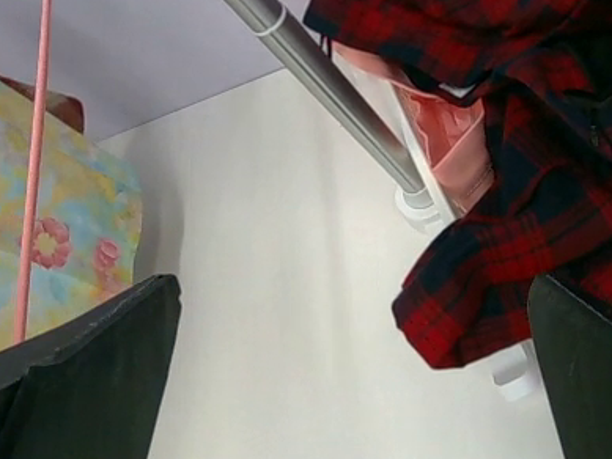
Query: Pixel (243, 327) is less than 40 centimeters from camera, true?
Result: no
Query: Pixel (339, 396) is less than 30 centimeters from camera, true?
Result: no
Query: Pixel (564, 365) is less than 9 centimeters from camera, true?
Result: no
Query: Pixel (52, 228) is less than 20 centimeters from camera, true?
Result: no
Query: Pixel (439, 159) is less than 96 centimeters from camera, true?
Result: yes
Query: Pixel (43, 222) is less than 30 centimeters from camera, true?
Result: no
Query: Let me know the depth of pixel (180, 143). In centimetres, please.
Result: 75 centimeters
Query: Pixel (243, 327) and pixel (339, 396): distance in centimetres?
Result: 13 centimeters
